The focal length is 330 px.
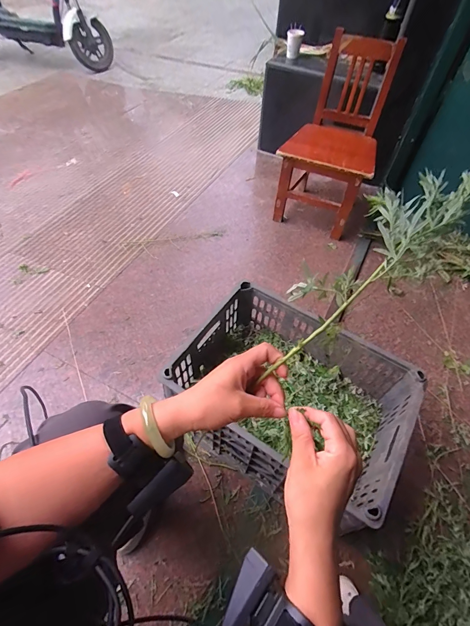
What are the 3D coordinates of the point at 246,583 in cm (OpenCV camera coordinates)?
(1.0, 24.1, 29.8)

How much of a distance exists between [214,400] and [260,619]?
0.597ft

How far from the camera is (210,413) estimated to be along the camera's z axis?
315mm

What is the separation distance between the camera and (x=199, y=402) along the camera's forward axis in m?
0.322

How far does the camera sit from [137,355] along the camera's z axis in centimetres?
92.3

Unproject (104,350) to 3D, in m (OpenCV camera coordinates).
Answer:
(-0.375, 0.108, 0.961)

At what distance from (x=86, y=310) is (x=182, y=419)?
854 millimetres

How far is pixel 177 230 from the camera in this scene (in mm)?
1279

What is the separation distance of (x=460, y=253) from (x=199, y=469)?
106.3cm

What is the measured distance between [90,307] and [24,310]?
0.840 ft

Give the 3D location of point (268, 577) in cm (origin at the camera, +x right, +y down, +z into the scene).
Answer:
(2.9, 23.3, 29.4)

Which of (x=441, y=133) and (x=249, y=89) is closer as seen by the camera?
(x=441, y=133)

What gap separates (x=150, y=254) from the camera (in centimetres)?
116.7

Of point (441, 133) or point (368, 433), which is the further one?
point (441, 133)

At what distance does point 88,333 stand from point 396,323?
93.8 centimetres

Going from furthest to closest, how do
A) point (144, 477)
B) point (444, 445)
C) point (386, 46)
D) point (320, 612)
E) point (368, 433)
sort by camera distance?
1. point (386, 46)
2. point (444, 445)
3. point (368, 433)
4. point (144, 477)
5. point (320, 612)

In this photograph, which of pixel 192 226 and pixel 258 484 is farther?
pixel 192 226

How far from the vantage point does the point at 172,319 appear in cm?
101.9

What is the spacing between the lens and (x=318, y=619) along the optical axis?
256mm

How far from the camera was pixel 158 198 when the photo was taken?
1.435 metres

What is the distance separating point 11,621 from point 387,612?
63.3cm

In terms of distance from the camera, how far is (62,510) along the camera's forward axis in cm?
31.0

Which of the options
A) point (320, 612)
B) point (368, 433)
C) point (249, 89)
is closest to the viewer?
point (320, 612)
